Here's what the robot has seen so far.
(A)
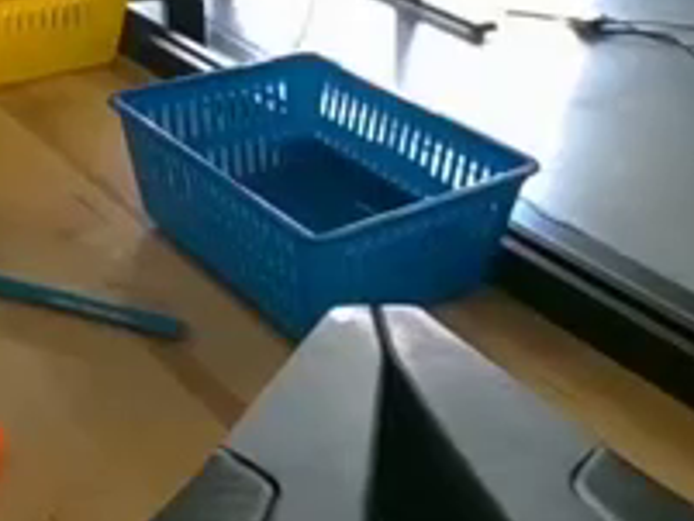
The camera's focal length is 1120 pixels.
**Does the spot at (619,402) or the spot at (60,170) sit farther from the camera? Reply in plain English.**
Between the spot at (619,402) and the spot at (60,170), the object deeper in the scene is the spot at (60,170).

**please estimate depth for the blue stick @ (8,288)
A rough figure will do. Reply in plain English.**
In camera coordinates, the blue stick @ (8,288) has a depth of 430 mm.

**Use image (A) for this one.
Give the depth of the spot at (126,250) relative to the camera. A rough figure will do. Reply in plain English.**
Measured from the camera, the spot at (126,250) is 468 mm away.

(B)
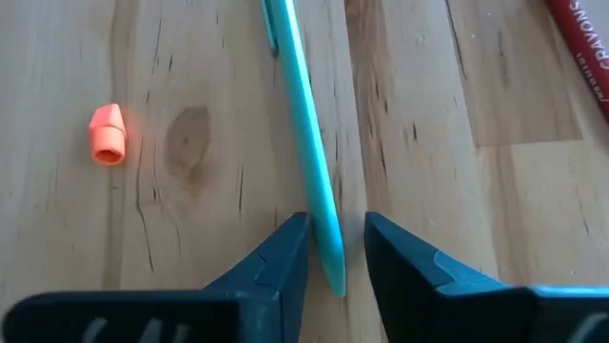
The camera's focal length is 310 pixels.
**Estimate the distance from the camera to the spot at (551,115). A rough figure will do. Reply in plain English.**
The estimated depth of the spot at (551,115) from the camera is 114 mm.

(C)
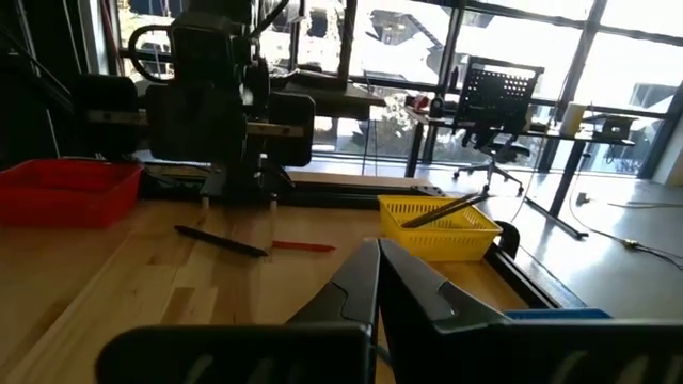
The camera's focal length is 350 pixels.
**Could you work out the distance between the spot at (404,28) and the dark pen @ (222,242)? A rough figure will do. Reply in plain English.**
A straight line from the spot at (404,28) to the dark pen @ (222,242) would be 3452 mm long.

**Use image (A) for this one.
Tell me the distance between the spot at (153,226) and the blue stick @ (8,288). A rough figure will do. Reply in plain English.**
The spot at (153,226) and the blue stick @ (8,288) sit about 78 mm from each other.

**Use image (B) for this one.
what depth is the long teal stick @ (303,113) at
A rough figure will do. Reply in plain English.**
Measured from the camera, the long teal stick @ (303,113) is 107 mm away.

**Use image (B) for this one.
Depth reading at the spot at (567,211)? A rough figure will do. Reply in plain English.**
The spot at (567,211) appears at a camera distance of 107 mm.

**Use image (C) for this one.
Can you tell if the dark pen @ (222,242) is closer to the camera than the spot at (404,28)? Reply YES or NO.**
YES

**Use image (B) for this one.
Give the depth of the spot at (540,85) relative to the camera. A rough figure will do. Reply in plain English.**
The spot at (540,85) sits 117 mm from the camera.

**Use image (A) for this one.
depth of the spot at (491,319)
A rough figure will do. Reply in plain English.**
The picture puts the spot at (491,319) at a depth of 441 mm.

